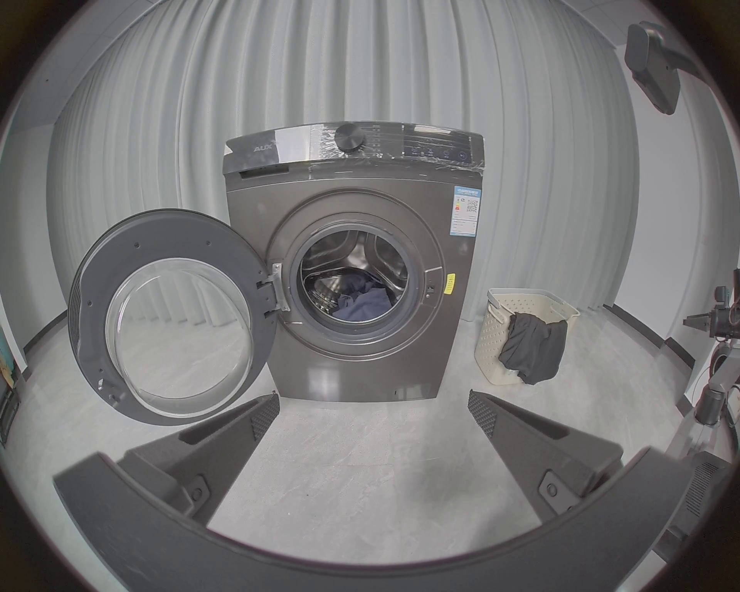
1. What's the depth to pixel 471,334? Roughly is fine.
106 centimetres
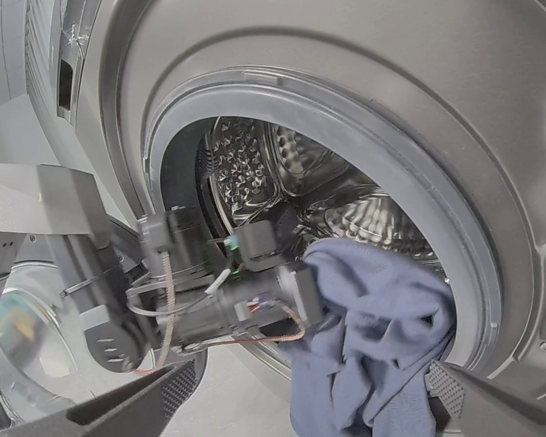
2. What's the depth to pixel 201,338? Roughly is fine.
20 centimetres
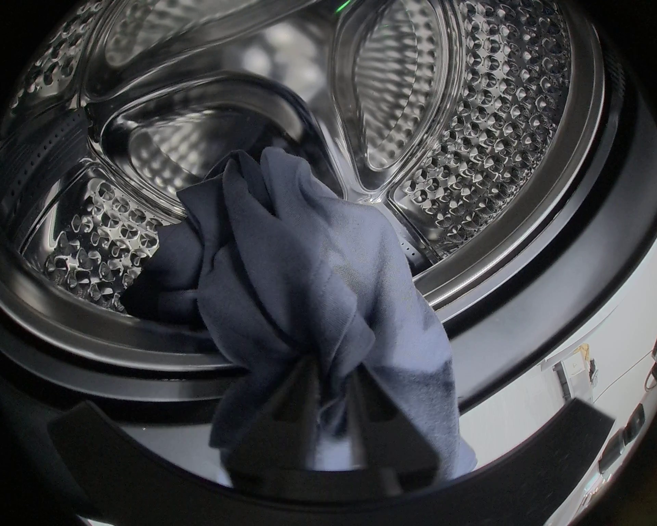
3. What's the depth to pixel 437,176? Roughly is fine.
24 centimetres
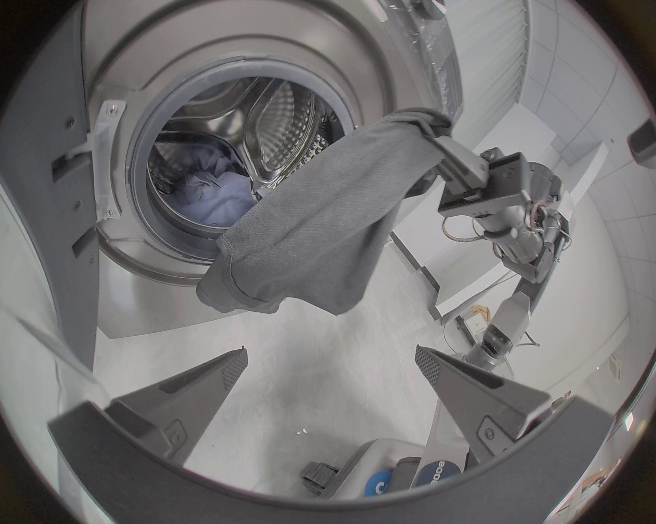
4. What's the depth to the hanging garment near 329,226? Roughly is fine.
13 centimetres
